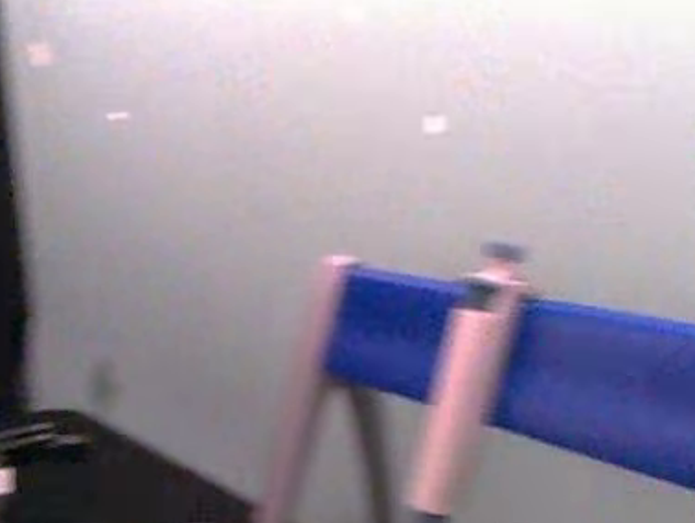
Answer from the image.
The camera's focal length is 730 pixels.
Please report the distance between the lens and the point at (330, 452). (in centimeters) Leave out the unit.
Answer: 62.1
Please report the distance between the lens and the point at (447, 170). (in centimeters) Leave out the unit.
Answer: 52.5
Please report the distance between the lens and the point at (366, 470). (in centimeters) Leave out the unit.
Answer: 51.1
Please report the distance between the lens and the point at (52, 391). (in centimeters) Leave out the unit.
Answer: 96.5
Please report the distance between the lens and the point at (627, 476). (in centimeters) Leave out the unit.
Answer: 44.5
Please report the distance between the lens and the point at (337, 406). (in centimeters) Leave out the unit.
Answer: 61.0
